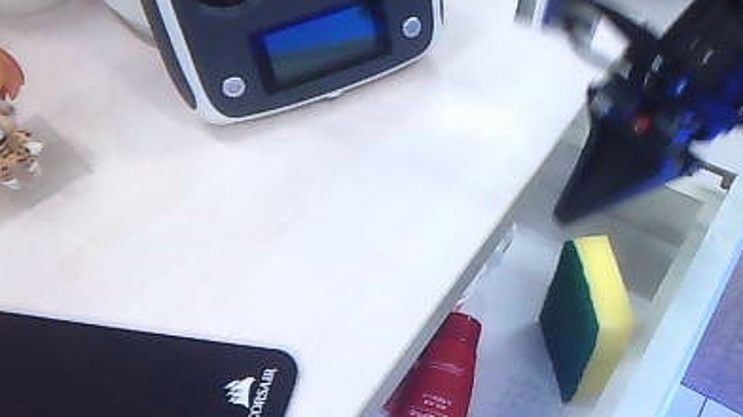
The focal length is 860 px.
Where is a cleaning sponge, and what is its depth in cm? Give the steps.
Pixel: (586, 317)
Endpoints: (565, 248), (606, 384)
Span in pixels = sqrt((606 - 565)^2 + (384 - 248)^2) = 142 px
Physical span ≈ 9.2 cm
Distance from the camera = focal length * physical span / span in pixels = 860 * 9.2 / 142 = 55.7 cm
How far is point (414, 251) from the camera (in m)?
0.491
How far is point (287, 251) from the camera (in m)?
0.489
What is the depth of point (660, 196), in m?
0.625
